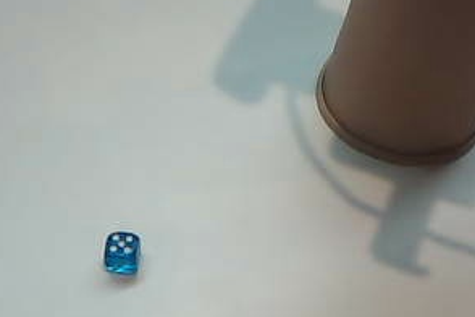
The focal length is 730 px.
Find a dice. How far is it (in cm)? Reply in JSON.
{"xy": [123, 243], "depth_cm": 25.9}
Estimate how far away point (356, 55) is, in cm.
28.4
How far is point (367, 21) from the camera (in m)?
0.272
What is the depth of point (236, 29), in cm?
34.0
